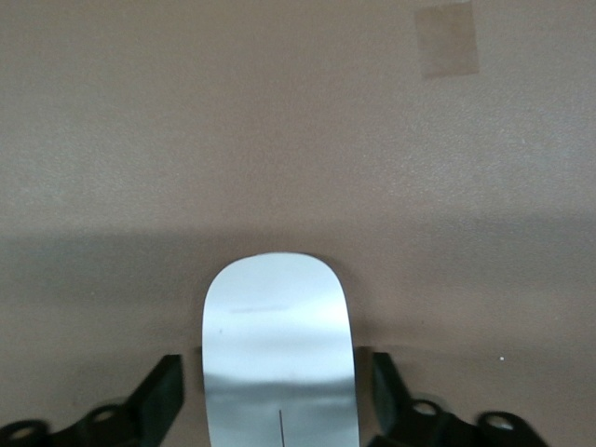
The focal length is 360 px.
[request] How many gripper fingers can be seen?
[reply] Two
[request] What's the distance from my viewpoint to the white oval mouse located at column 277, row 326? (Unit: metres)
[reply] 0.141 m.
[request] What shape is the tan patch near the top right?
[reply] Rectangular
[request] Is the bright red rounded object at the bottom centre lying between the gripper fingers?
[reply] The rounded object between the gripper fingers is white, not bright red.
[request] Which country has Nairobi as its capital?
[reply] Kenya
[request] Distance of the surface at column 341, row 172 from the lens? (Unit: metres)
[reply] 0.147 m.
